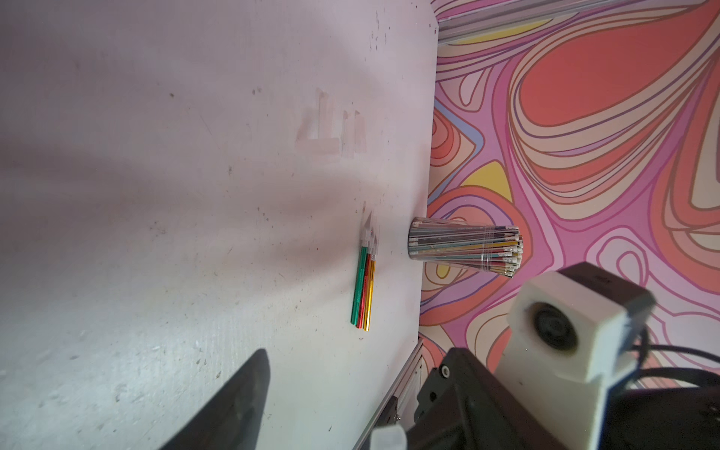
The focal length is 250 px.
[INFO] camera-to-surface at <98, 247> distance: 11 centimeters
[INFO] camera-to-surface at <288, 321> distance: 22 centimeters
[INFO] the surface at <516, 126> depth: 55 centimeters
